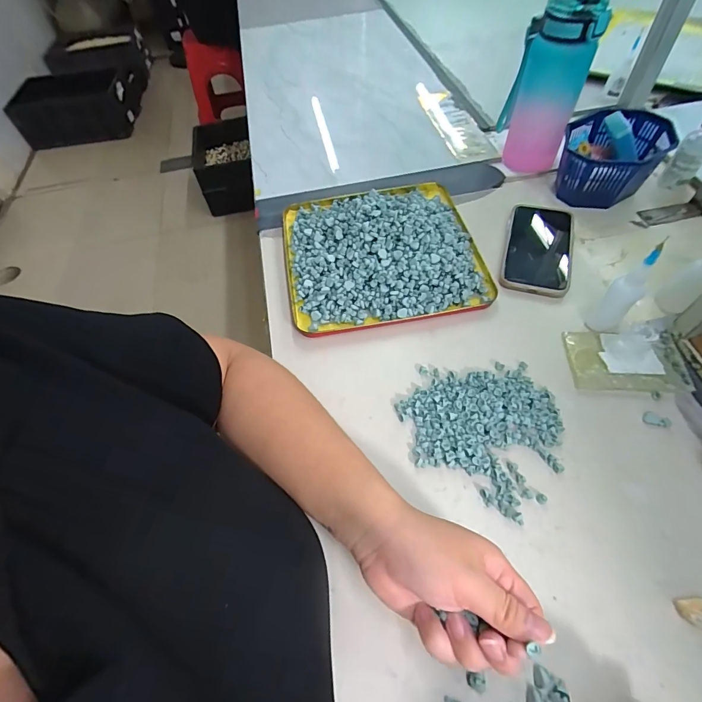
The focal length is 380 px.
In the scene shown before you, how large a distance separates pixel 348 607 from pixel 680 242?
1.988ft

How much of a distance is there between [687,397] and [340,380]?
341 mm

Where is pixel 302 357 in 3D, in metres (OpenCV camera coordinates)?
(-0.055, 0.007, 0.432)

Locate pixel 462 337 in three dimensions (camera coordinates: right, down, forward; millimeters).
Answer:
(125, -15, 432)

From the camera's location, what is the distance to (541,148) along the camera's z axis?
2.261 ft

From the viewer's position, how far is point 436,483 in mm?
344

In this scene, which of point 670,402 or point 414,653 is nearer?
point 414,653

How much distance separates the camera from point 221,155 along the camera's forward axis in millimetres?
2130

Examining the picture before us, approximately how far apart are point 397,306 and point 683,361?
29.8 centimetres

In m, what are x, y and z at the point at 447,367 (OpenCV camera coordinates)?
(0.103, 0.018, 0.410)

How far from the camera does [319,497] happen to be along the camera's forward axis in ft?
0.938

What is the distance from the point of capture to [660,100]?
711mm

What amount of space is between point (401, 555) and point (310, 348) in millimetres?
250

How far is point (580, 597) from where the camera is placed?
294 mm

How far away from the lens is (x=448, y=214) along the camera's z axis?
0.526 metres

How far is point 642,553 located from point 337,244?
0.431 metres

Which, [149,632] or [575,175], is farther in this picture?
[575,175]

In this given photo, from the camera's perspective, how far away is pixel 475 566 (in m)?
0.235

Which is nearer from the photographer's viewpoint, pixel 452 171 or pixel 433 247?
pixel 433 247

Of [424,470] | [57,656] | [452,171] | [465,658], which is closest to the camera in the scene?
[57,656]

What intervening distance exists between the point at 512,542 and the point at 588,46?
59.2 cm

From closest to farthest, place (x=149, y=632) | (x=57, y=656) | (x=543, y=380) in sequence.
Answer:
(x=57, y=656), (x=149, y=632), (x=543, y=380)

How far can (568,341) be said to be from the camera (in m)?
0.420
